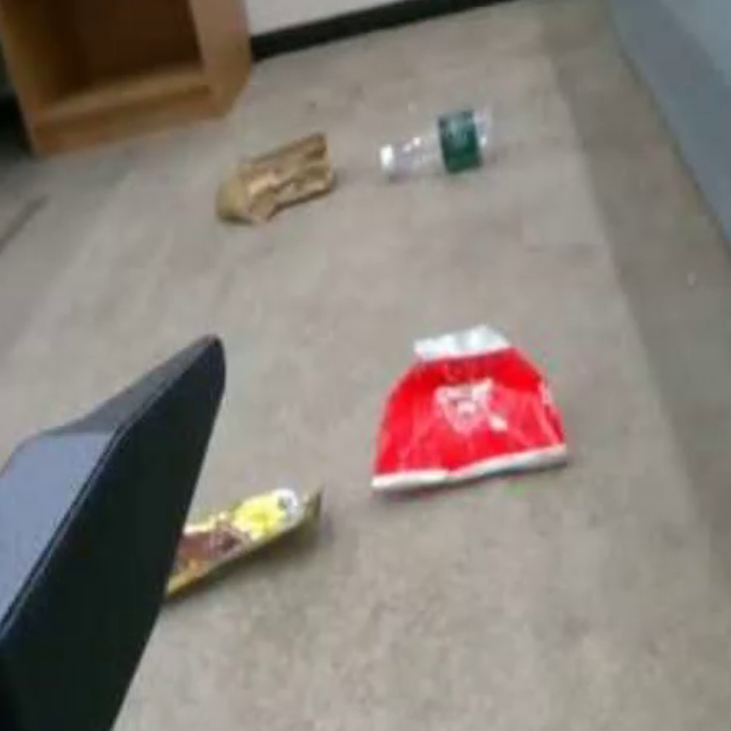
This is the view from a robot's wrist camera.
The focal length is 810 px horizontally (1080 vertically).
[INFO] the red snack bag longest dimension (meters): 0.15
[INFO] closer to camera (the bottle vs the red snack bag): red snack bag
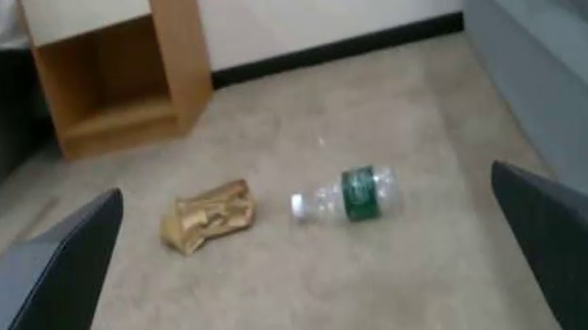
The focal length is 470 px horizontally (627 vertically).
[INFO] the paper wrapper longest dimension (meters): 0.18
